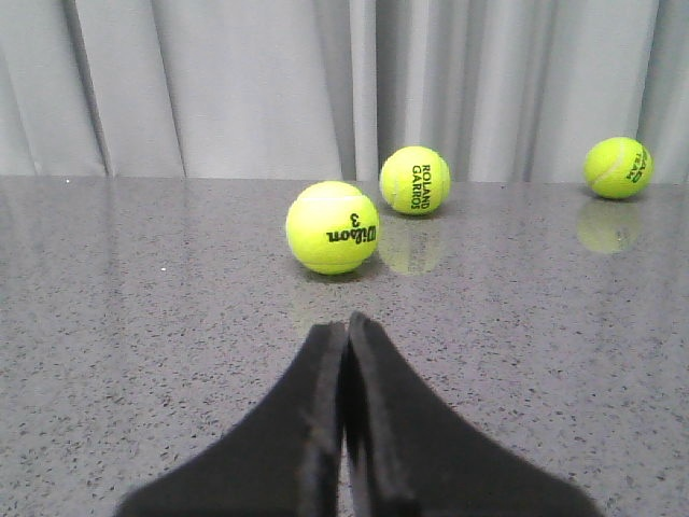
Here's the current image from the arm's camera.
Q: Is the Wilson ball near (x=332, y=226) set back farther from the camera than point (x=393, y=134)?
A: No
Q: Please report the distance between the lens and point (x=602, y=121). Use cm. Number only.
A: 61.7
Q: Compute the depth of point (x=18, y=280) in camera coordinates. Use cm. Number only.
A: 38.6
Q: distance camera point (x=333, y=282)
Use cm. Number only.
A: 38.0
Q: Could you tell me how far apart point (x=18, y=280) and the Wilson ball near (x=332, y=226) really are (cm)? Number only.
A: 23.3
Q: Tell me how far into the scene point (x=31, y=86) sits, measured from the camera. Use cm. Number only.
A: 61.7
